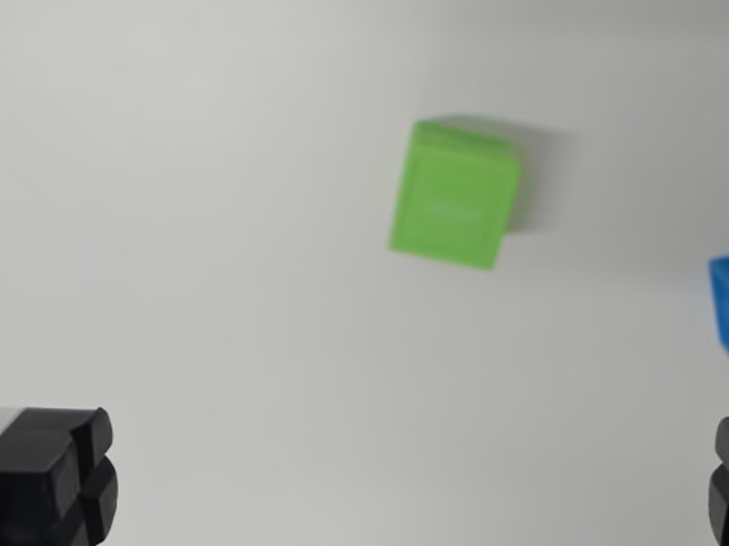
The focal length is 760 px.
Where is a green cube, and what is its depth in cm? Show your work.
Position in the image: (458, 186)
Edge pixels: (401, 183), (511, 207)
Size in pixels = √((511 − 401)² + (207 − 183)²) = 113 px
True size ≈ 5.4 cm
Distance from the camera = focal length × true size ÷ size in pixels = 760 × 5.4 ÷ 113 = 36.3 cm
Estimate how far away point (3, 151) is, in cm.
41.7
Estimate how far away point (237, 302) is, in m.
0.442
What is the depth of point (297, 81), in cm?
40.0
